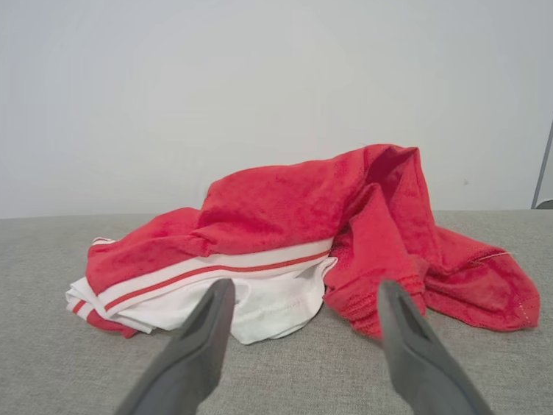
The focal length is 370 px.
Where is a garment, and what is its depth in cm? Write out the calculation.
Position in the image: (329, 217)
Edges: (88, 253), (465, 236)
Span in pixels = √((465 − 88)² + (253 − 236)²) = 377 px
Physical span ≈ 26.2 cm
Distance = focal length × physical span / span in pixels = 370 × 26.2 / 377 = 25.7 cm
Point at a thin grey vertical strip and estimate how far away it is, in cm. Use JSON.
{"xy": [539, 178], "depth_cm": 54.2}
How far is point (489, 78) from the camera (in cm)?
46.3
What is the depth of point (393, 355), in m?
0.087
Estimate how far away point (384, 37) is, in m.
0.461
